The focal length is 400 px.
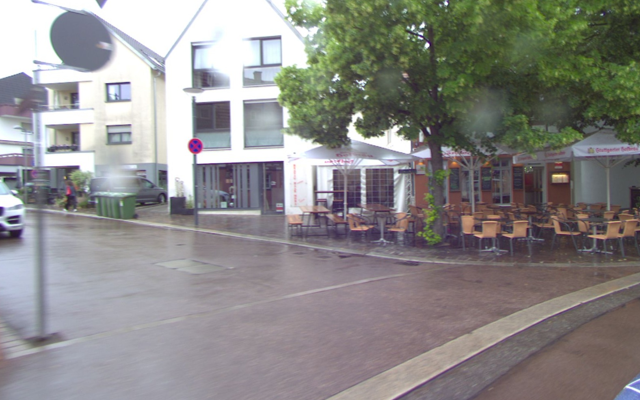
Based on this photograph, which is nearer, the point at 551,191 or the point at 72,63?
the point at 72,63

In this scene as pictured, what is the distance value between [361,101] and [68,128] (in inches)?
1121

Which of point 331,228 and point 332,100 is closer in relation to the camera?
point 332,100

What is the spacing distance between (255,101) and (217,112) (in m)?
3.82

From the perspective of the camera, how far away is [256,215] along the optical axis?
61.1 feet

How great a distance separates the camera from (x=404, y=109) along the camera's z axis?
36.2 feet

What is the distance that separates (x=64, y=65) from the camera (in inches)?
150

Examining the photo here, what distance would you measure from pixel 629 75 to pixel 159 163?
1035 inches

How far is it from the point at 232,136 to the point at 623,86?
47.9 feet

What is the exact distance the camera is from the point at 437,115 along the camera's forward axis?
1032 cm

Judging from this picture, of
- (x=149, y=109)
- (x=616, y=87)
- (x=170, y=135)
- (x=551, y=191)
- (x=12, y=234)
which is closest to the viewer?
(x=616, y=87)

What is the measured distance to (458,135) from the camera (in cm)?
992

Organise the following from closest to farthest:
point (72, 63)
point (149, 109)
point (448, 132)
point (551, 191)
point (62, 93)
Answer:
point (72, 63) < point (448, 132) < point (551, 191) < point (149, 109) < point (62, 93)

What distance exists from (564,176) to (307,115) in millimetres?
12135

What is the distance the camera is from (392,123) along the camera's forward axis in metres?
11.2

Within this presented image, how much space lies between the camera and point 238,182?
18.8 meters

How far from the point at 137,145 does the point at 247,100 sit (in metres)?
12.5

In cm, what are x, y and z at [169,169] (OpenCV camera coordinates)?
(-716, -138, 1903)

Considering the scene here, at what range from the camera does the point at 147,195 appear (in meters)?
24.0

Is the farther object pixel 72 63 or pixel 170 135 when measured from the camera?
pixel 170 135

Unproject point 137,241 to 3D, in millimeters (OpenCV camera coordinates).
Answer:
(-4805, 1038, 10598)

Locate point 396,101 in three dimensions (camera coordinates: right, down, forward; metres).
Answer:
(2.14, -2.66, 11.24)

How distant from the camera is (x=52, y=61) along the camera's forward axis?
3.77 m
